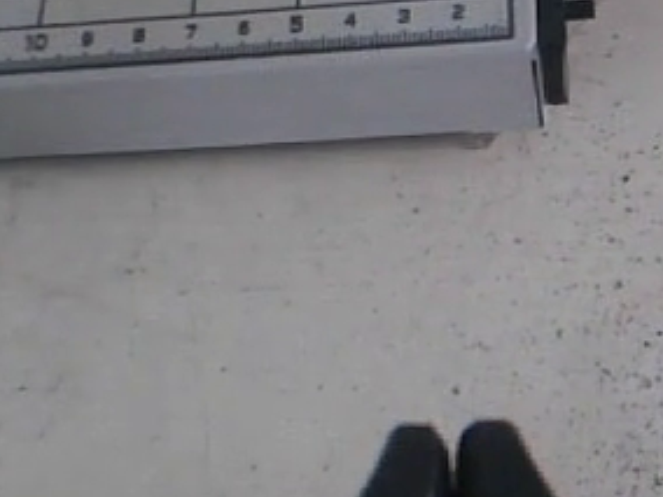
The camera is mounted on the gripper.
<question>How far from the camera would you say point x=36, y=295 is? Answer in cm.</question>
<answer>Approx. 24.9 centimeters</answer>
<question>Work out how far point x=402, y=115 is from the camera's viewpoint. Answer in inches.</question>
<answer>Approx. 8.9 inches</answer>
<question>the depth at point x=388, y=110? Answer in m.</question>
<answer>Approx. 0.223 meters</answer>
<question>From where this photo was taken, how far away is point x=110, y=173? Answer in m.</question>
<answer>Approx. 0.255 meters</answer>
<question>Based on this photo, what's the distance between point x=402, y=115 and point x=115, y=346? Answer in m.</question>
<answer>Approx. 0.075 meters</answer>
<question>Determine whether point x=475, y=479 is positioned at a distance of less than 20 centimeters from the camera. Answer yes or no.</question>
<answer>Yes</answer>
